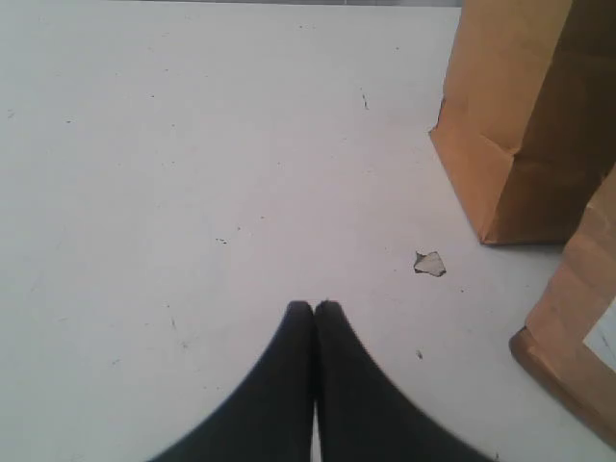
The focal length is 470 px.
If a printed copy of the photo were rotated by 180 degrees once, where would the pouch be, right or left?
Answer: Left
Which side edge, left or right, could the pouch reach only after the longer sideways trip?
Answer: Left
